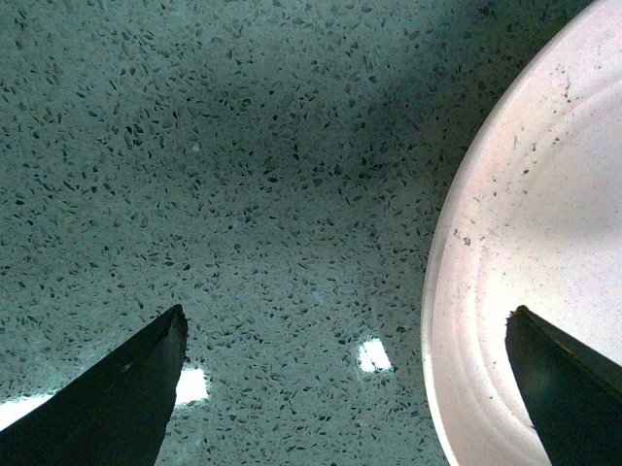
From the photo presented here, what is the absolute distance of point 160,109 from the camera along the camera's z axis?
0.406 ft

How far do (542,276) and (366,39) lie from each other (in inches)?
4.15

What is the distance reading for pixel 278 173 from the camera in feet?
0.428

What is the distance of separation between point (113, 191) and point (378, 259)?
93mm

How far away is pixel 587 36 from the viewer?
0.365 feet

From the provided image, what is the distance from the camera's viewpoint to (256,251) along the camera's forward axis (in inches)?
5.28

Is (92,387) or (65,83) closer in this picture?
(92,387)

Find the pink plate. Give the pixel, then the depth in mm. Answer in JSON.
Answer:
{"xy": [543, 252], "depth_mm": 141}

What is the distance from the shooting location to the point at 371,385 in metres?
0.146

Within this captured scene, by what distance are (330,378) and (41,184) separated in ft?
0.390

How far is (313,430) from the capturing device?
0.482 ft

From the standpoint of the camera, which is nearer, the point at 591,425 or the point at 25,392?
the point at 591,425

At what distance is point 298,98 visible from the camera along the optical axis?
0.417 feet

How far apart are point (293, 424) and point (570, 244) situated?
0.403 ft

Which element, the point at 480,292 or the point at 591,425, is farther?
the point at 480,292

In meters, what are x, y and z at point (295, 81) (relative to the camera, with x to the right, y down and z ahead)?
(-0.005, -0.051, 0.126)

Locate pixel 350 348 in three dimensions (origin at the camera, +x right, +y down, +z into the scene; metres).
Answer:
(0.015, 0.040, 0.143)

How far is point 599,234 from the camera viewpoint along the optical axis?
0.141 meters
